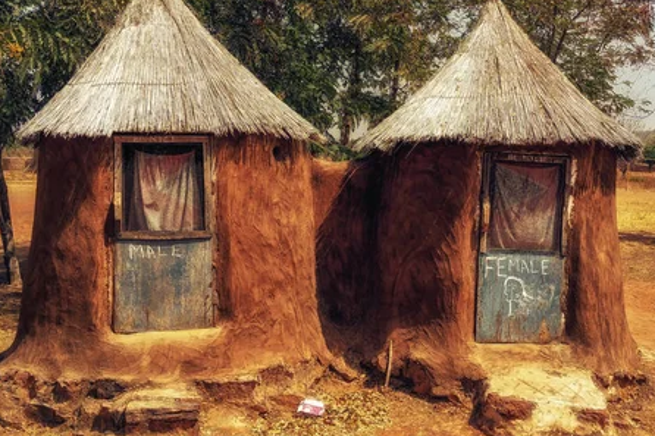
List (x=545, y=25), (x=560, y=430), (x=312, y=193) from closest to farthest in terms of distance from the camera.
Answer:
(x=560, y=430) → (x=312, y=193) → (x=545, y=25)

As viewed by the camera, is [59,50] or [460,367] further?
[59,50]

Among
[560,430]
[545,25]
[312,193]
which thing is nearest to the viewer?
[560,430]

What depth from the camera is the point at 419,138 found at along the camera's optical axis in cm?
730

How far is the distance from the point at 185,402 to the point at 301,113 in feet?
21.2

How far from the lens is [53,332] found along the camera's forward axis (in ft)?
23.3

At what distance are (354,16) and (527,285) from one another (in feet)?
18.9

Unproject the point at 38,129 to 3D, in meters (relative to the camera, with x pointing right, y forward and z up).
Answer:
(-2.64, 6.77, 0.80)

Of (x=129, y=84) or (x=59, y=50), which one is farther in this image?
(x=59, y=50)

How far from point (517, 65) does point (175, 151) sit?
3.66m

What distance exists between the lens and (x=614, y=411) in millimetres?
7458

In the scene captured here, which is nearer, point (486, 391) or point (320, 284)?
point (486, 391)

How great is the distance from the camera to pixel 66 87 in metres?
7.22

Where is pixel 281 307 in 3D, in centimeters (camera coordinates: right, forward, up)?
(-46, 747, -90)

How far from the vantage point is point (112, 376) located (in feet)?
22.5

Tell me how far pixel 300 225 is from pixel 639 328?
6.11 metres

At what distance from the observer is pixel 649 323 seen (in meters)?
11.5

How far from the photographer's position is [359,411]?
728cm

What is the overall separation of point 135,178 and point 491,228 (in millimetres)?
3590

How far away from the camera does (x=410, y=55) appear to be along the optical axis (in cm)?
1203

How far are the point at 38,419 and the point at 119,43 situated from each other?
3715 millimetres

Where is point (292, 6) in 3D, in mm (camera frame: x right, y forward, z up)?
(-554, 11972, 3389)

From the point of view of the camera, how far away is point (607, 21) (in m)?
16.8
